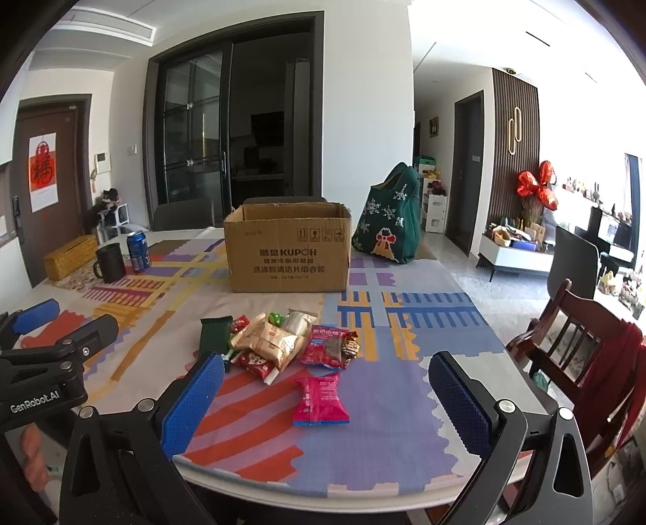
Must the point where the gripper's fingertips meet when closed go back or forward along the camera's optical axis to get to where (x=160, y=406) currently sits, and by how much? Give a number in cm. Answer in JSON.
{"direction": "back", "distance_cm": 6.9}

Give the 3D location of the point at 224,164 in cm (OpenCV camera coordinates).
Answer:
(-76.6, -85.1, 162.1)

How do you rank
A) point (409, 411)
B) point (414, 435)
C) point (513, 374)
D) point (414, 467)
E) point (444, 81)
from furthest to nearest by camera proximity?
point (444, 81), point (513, 374), point (409, 411), point (414, 435), point (414, 467)

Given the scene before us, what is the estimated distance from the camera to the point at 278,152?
340.8 cm

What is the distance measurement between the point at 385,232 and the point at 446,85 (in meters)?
3.604

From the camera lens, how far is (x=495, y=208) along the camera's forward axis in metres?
2.130

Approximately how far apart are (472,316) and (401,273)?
0.673 feet

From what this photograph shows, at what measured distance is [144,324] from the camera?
36.5 centimetres

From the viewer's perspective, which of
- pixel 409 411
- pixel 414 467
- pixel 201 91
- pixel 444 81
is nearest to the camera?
pixel 414 467

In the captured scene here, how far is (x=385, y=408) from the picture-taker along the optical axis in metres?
0.250

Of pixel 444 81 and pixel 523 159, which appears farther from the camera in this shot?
pixel 444 81

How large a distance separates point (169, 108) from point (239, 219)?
1960mm

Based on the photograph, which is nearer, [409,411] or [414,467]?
[414,467]

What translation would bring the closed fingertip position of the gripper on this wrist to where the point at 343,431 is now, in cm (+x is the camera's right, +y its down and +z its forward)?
(1.7, 12.3, 9.5)

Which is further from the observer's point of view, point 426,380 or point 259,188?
point 259,188

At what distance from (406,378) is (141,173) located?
238.2cm

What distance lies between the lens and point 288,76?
1.428m

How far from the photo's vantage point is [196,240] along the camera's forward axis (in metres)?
0.815

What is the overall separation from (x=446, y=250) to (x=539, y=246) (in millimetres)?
1226

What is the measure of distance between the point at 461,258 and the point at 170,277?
2937 mm

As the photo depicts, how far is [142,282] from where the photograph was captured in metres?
0.512

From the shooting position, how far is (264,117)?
10.262 ft

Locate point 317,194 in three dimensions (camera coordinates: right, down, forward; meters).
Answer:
(-0.061, -0.560, 1.592)

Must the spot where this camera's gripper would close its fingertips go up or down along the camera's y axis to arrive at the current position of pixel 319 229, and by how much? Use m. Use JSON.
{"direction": "up", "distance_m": 0.120}

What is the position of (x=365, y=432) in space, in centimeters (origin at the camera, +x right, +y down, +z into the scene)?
(4.1, 16.1, 22.2)

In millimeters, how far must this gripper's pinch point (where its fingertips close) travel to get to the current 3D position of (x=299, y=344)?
203

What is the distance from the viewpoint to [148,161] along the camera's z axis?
60.87 inches
